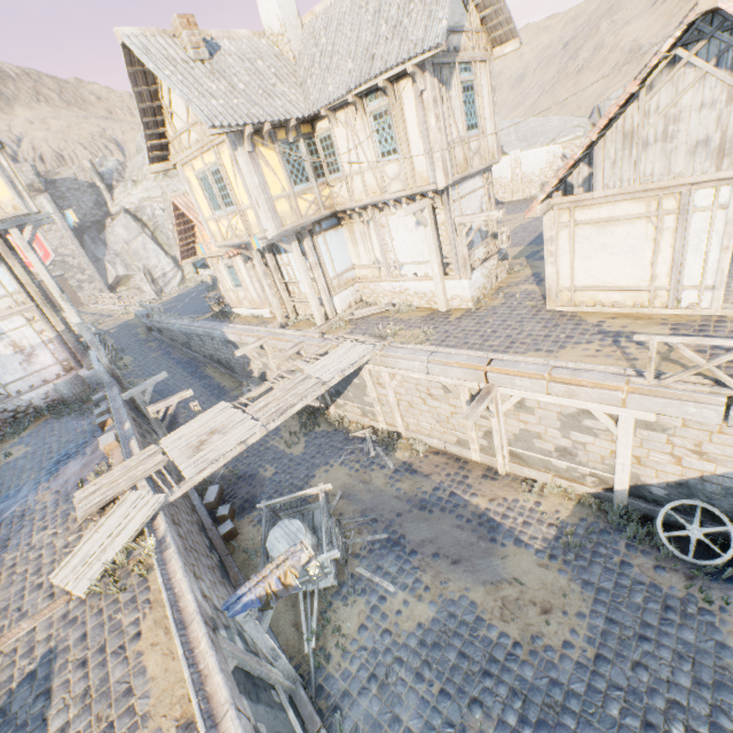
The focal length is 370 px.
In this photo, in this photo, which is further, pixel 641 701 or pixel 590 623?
pixel 590 623

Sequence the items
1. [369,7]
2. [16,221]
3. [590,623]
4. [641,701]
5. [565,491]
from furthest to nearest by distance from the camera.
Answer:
[16,221]
[369,7]
[565,491]
[590,623]
[641,701]

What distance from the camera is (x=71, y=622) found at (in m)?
6.09

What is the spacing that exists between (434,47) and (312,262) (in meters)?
7.34

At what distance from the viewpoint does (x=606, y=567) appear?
25.0 ft

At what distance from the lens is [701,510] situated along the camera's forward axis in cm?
751

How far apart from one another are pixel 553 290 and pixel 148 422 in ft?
58.6

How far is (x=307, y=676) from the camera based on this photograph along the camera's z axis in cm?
740

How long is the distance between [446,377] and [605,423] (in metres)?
3.76

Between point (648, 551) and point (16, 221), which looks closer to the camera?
point (648, 551)

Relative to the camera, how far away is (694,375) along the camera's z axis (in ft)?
23.2

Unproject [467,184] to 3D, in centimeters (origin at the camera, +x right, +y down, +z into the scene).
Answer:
(330, -591, 1194)

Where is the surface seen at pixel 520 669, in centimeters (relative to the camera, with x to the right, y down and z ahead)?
(277, 544, 659)

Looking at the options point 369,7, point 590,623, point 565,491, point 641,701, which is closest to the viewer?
point 641,701

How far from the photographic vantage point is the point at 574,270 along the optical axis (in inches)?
393

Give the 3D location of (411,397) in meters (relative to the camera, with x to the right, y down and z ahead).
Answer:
(1.43, 1.00, 11.60)

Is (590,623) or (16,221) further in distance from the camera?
(16,221)

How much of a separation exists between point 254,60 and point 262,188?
180 inches

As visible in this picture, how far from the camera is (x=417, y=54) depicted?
29.1ft

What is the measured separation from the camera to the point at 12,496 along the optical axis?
1013 cm

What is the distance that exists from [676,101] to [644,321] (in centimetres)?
458

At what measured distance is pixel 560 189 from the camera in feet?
29.9

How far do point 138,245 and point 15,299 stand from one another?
37.1m
